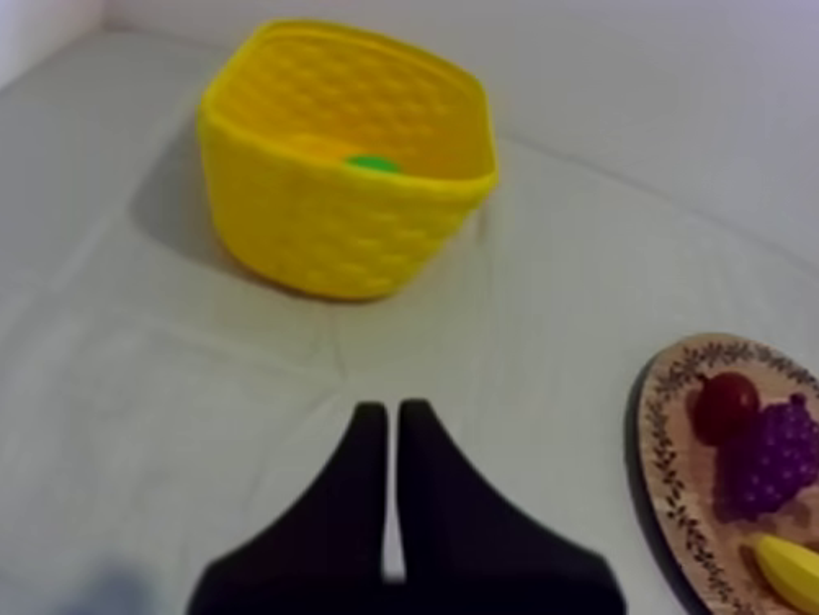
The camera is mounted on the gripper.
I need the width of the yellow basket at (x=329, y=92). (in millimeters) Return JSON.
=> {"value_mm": 173}
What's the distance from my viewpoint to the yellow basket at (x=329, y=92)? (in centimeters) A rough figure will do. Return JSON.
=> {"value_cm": 53}
